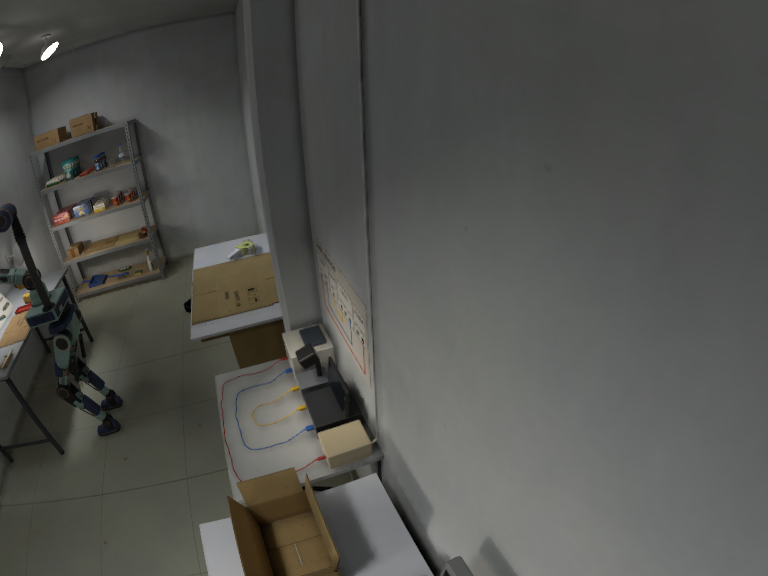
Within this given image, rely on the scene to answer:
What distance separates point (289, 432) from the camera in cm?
124.7

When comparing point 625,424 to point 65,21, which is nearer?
point 625,424

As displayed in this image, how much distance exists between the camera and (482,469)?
0.561 m

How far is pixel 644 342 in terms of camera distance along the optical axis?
0.254 m

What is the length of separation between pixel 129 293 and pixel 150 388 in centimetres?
173.6

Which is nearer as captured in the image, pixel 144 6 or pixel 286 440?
pixel 286 440

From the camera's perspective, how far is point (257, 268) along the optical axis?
2375 millimetres

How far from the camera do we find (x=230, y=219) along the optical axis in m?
4.250

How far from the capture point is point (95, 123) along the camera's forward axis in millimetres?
2835

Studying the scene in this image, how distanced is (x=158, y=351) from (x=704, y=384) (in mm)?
3335

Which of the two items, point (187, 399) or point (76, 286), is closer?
point (187, 399)

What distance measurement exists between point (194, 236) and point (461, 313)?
4.394 meters

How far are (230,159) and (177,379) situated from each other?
2.603 m

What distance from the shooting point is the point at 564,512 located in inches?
14.85

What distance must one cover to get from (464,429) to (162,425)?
2300 millimetres

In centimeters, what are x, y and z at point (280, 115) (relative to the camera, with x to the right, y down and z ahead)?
(-34.3, -57.2, 112.8)

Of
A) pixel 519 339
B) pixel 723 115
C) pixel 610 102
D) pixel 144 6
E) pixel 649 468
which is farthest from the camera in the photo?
pixel 144 6

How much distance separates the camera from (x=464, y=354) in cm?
54.2

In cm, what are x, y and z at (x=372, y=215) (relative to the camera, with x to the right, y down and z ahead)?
(-2.3, -14.8, 75.8)

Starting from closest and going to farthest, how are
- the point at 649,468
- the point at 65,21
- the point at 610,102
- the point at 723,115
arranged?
the point at 723,115 < the point at 610,102 < the point at 649,468 < the point at 65,21

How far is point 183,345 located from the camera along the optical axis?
281.0 centimetres

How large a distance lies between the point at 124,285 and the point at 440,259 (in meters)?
4.430

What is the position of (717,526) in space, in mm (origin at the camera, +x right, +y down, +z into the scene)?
(279, 200, 180)
